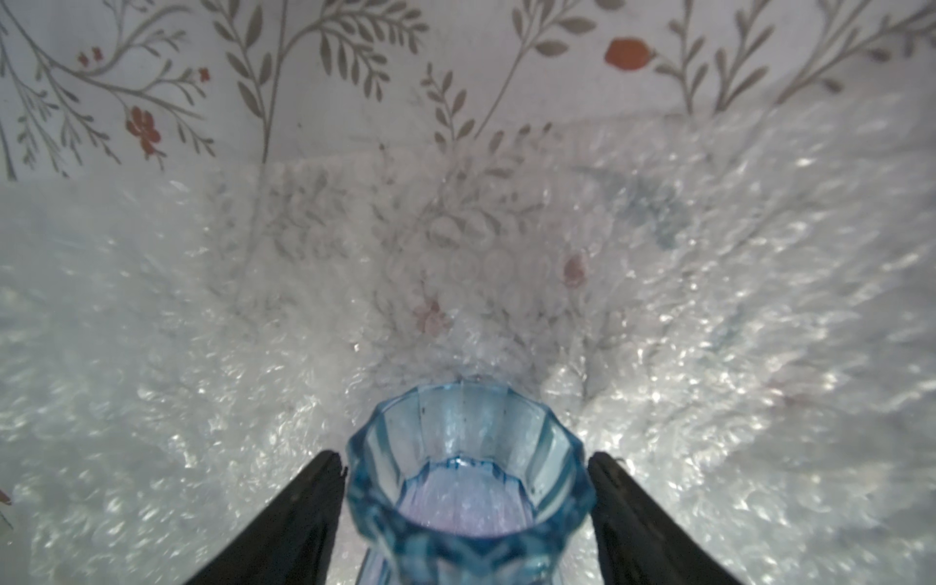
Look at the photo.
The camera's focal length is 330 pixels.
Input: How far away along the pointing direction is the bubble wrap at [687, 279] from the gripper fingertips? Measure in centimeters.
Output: 2.0 centimeters
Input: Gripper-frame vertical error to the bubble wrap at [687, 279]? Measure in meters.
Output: Up by 0.049 meters
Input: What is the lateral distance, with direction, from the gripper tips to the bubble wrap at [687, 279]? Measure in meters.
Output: Right by 0.061 meters
